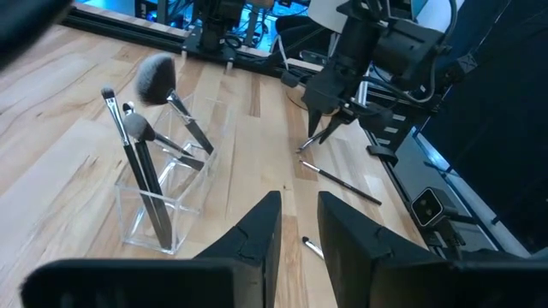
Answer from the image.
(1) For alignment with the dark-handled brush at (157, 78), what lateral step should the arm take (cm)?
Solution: Left by 13.5 cm
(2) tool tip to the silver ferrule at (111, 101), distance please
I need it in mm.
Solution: 203 mm
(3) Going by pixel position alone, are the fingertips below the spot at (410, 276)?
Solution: No
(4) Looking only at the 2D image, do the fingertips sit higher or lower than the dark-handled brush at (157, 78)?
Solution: Lower
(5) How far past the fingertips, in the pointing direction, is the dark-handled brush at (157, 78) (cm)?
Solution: 20.3 cm
